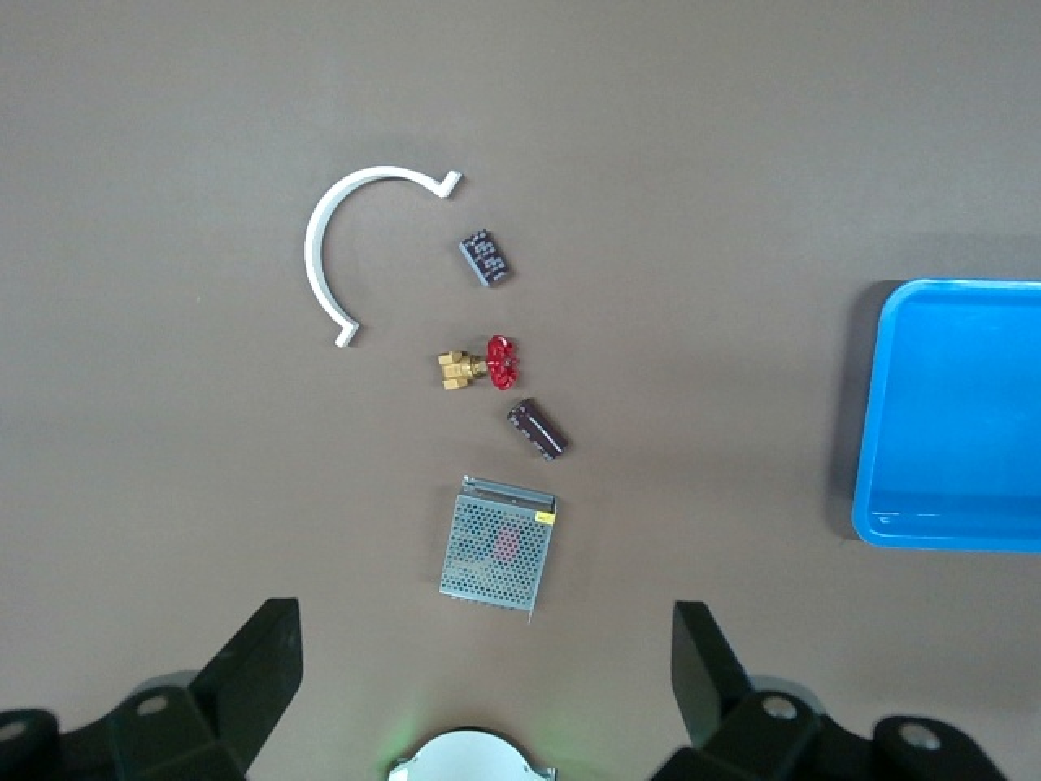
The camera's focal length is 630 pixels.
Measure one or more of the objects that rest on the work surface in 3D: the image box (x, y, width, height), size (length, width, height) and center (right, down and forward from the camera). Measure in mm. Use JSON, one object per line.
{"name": "white curved plastic part", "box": [304, 166, 158, 182], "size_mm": [195, 94, 24], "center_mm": [-149, -149, 602]}

